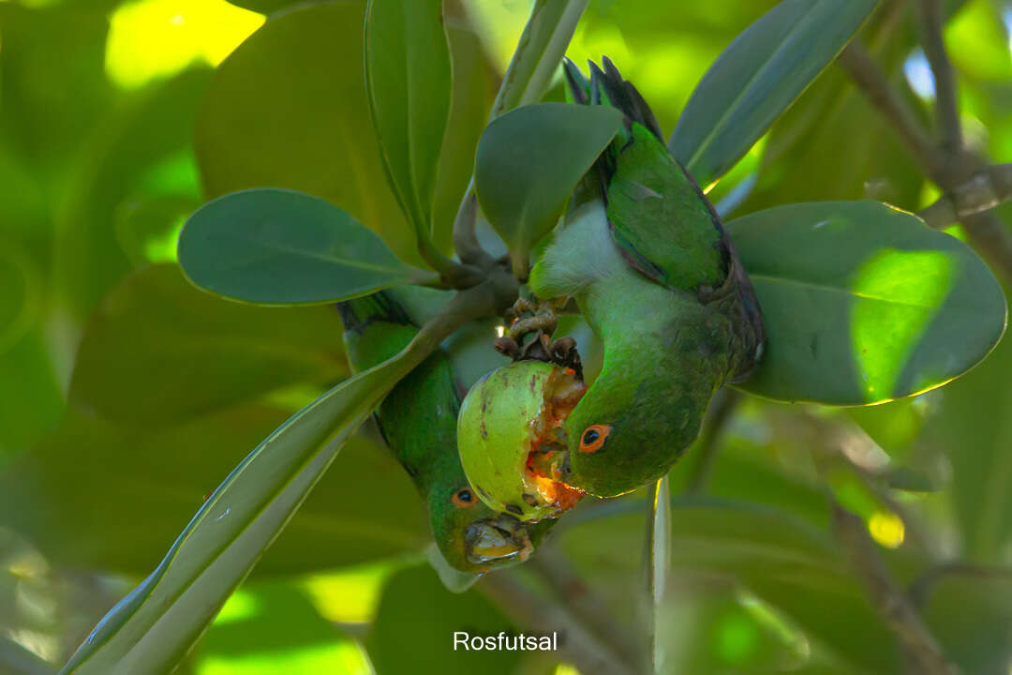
Ranking the green leaf at pixel (195, 352) and the green parrot at pixel (644, 301) by depth, the farther comes out as the green leaf.
Based on the photo, the length of the yellow-green fruit is estimated at 1.8 inches.
The green parrot at pixel (644, 301) lies at a distance from the yellow-green fruit at pixel (518, 438) of about 2.3 inches.
The yellow-green fruit is at a depth of 16.8 inches.
Side to side, the width of the green parrot at pixel (644, 301) is about 2.5 inches.
